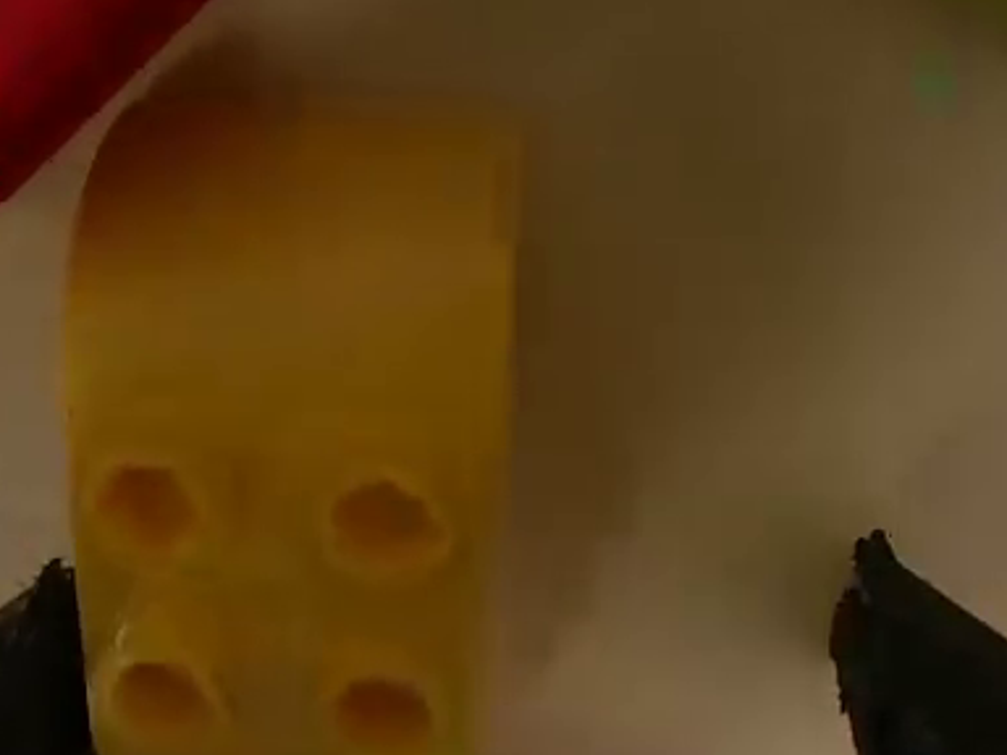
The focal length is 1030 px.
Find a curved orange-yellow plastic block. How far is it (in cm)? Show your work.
Pixel: (289, 302)
Endpoints: (68, 437), (503, 459)
Size in the image = √((503 - 68)² + (459 - 437)²) = 436 px
Physical size ≈ 3.1 cm
Depth = focal length · physical size / size in the image = 1030 · 3.1 / 436 = 7.3 cm
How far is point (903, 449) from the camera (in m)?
0.097
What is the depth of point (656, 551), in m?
0.102
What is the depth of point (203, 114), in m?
0.086
